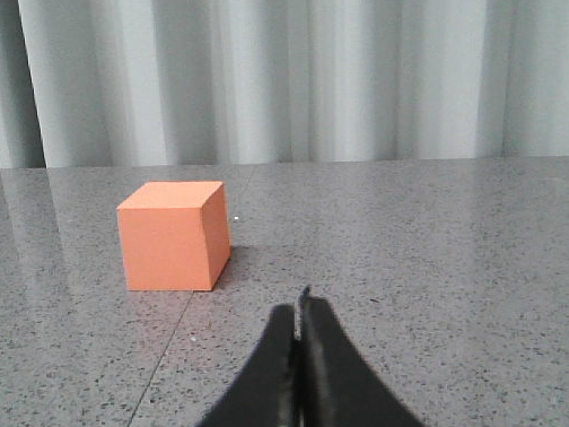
<question>Tell me how far into the scene the spot at pixel (297, 191) sits, measured from the camera. [metres] Leave out the unit.</question>
<answer>0.599</answer>
<question>Find the orange cube and give the pixel.</question>
<answer>(171, 236)</answer>
